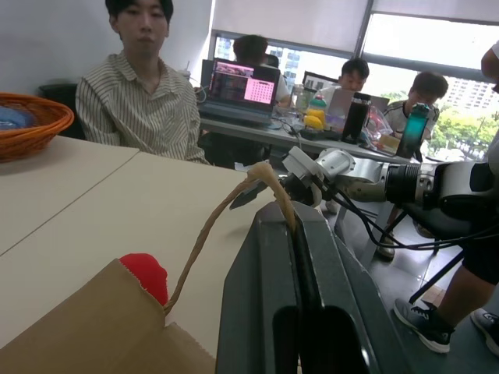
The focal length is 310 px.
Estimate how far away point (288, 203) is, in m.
0.080
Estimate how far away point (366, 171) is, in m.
0.466
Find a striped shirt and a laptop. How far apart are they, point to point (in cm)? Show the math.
Striped shirt: at (118, 113), depth ≈ 89.7 cm
Laptop: at (243, 89), depth ≈ 131.4 cm
Difference across the image ≈ 41.3 cm
Depth difference = 131.4 - 89.7 = 41.7 cm
Total distance = √(difference across the image² + depth difference²) = √(41.3² + 41.7²) = 58.7 cm
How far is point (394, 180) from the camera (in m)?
0.445
